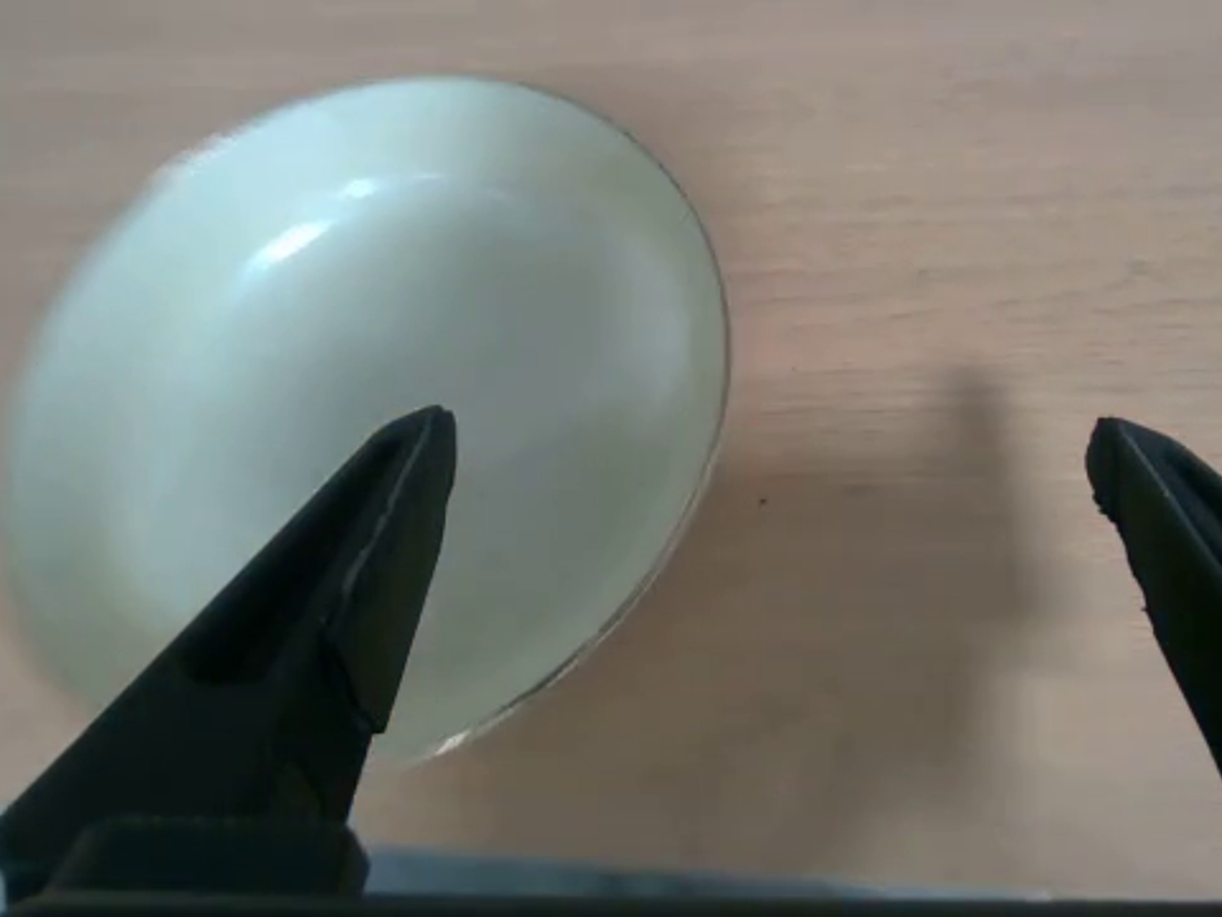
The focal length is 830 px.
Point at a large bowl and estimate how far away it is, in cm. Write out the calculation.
Position in the image: (423, 245)
Endpoints: (35, 348), (710, 464)
Size in pixels = √((710 − 35)² + (464 − 348)²) = 685 px
Physical size ≈ 14.5 cm
Distance = focal length × physical size / size in pixels = 830 × 14.5 / 685 = 17.6 cm
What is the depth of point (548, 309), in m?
0.184
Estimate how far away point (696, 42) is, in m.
0.214
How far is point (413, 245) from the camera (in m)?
0.194
